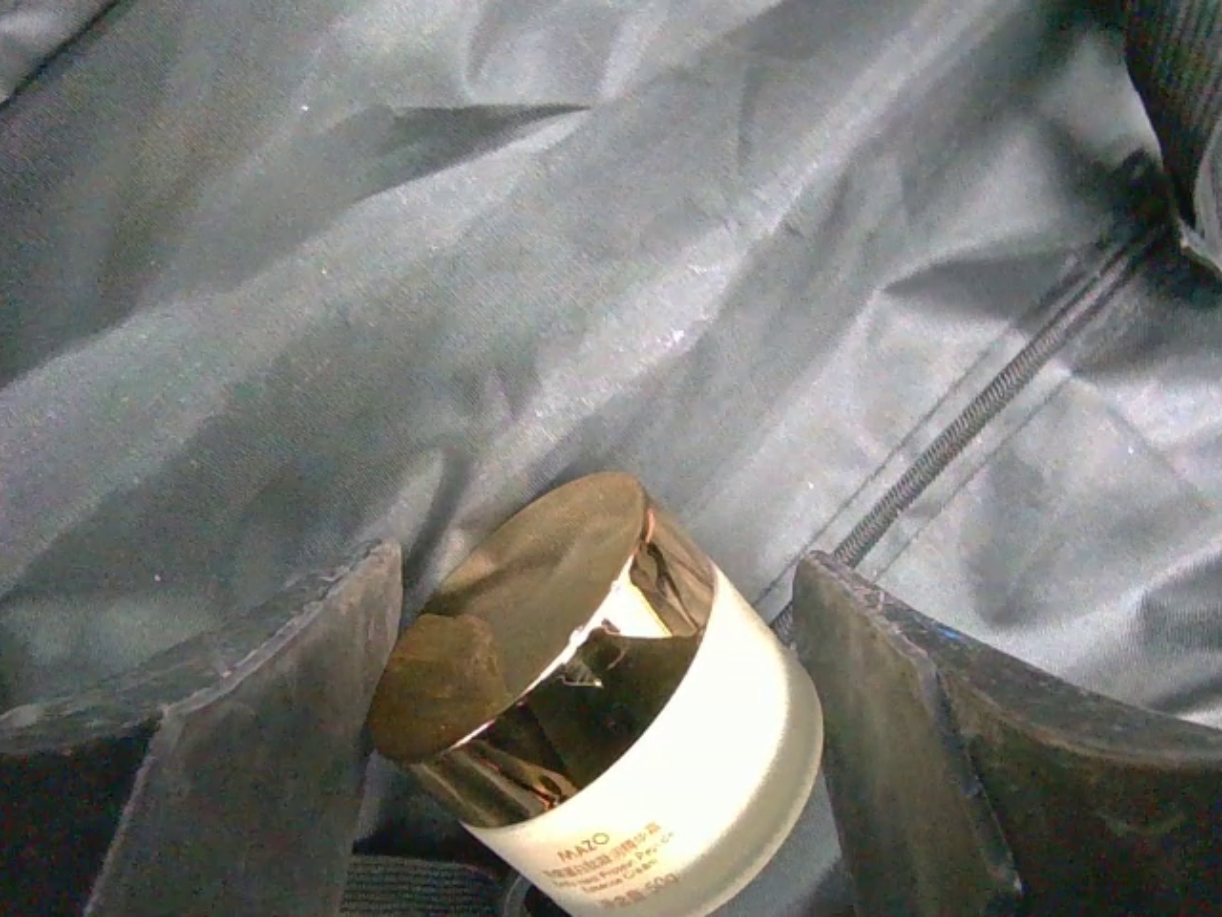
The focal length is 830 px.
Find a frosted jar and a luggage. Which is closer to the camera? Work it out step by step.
Frosted jar: at (598, 707), depth ≈ 10.6 cm
Luggage: at (942, 276), depth ≈ 17.0 cm
Comparison: 10.6 < 17.0
Closer to the camera: frosted jar
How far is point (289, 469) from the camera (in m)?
0.16
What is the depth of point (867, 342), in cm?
16.8
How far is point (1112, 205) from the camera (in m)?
0.17
